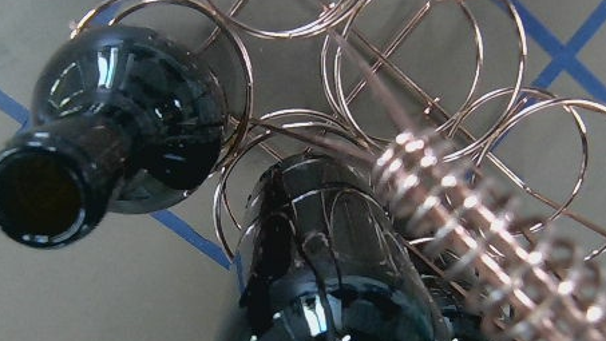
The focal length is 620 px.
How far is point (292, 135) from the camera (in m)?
0.35
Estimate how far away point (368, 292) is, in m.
0.18
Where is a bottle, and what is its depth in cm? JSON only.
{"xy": [123, 137], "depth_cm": 19.8}
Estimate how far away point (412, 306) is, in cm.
18.0
